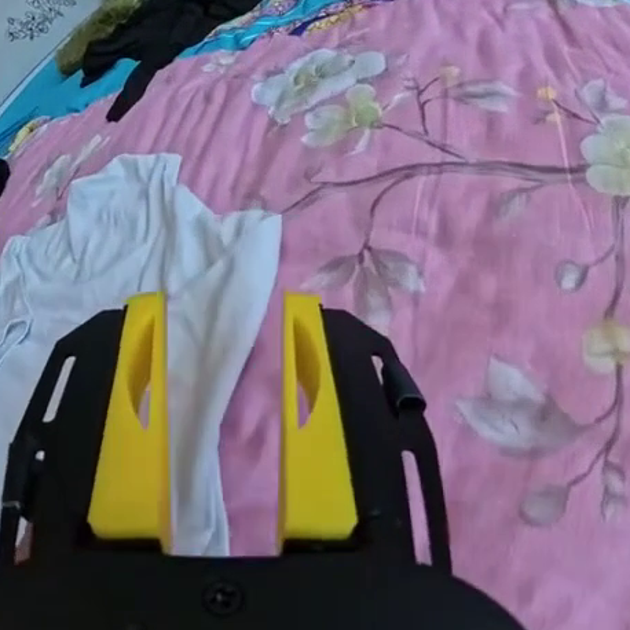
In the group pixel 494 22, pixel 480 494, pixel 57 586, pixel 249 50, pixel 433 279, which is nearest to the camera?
pixel 57 586

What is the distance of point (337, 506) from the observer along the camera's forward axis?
6.5 centimetres

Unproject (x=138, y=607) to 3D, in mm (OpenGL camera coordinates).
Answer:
(-22, -41, -40)

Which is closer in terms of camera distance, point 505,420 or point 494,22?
point 505,420

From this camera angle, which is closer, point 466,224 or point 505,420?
point 505,420

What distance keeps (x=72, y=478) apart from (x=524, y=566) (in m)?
0.156

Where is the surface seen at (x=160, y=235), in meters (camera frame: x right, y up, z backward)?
(-0.123, 0.064, -0.287)

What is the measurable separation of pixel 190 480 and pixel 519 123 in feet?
0.899

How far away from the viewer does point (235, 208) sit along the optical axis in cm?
26.4

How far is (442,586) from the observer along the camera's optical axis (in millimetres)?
51

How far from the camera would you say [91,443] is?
0.213ft

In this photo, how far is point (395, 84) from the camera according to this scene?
0.254m

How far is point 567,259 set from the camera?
16.8 centimetres

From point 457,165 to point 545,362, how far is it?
11.9 centimetres

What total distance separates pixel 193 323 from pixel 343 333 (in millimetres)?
151

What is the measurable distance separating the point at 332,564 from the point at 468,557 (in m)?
0.113

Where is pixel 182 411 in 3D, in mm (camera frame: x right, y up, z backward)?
(-72, -55, -201)

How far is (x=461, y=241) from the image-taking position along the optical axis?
0.191m

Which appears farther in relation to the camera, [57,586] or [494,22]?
[494,22]

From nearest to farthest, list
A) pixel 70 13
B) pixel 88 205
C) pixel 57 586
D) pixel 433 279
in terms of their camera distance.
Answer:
pixel 57 586 → pixel 433 279 → pixel 88 205 → pixel 70 13

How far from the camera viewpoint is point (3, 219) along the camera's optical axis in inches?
18.14

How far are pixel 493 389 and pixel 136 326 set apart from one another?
14.3 centimetres

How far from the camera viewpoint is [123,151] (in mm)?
379
